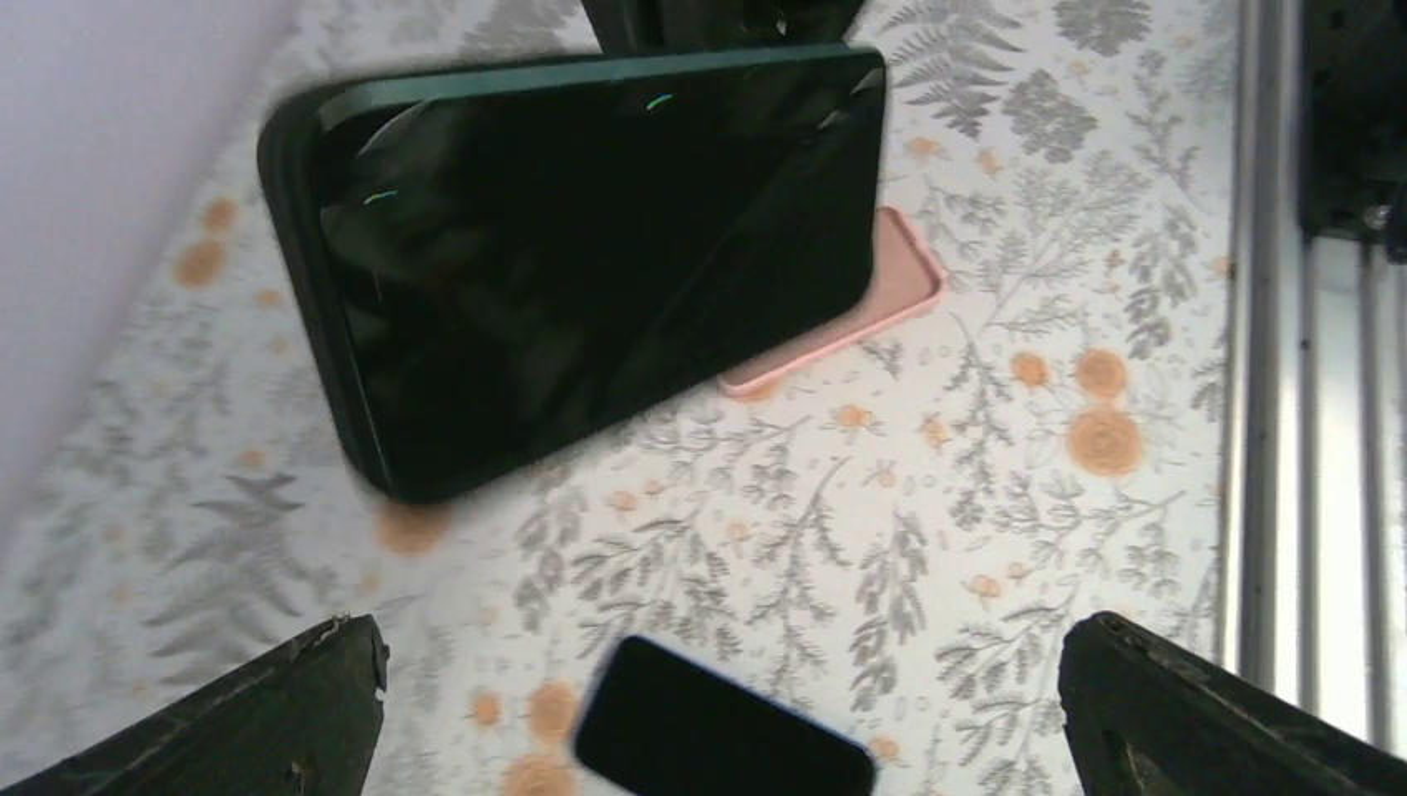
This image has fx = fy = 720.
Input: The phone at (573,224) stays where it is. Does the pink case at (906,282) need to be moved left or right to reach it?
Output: left
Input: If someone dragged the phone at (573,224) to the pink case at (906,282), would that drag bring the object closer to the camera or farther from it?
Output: farther
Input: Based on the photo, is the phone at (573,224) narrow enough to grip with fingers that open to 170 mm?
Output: yep
